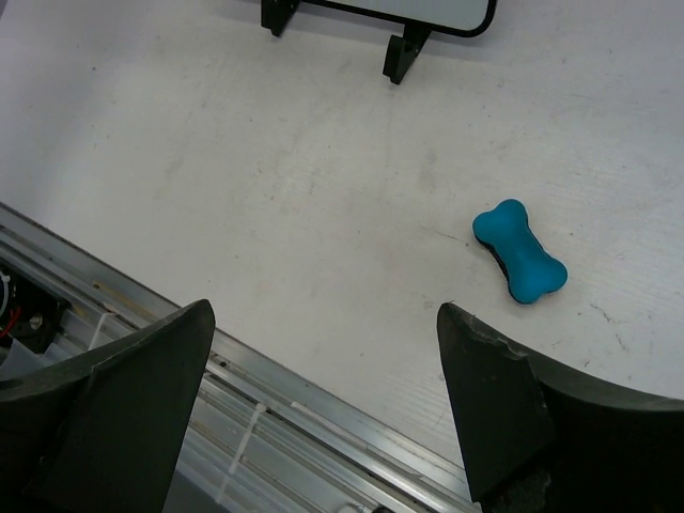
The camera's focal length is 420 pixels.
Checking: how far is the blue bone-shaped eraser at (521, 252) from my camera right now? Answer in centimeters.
Somewhere near 29.0 cm.
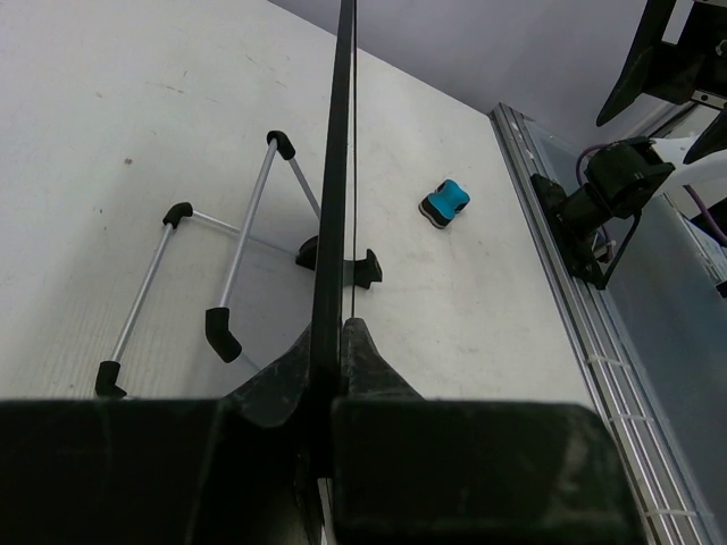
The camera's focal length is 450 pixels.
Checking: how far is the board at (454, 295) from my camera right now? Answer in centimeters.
Somewhere near 45.3 cm.
